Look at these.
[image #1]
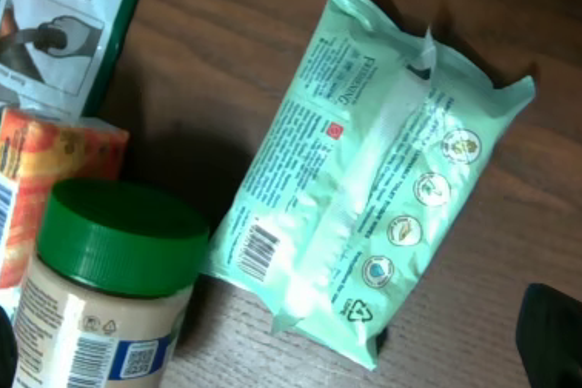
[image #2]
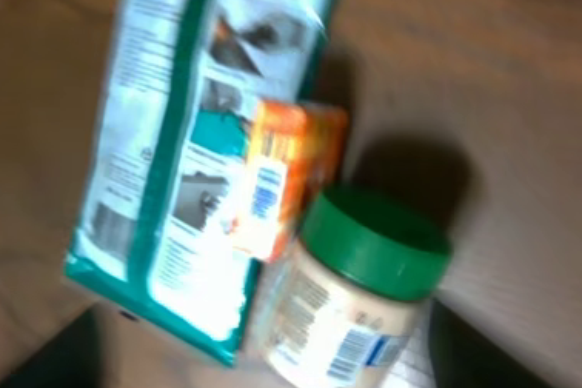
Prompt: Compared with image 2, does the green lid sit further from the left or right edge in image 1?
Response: right

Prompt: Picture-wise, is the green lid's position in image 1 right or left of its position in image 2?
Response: left

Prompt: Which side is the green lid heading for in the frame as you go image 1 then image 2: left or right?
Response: right

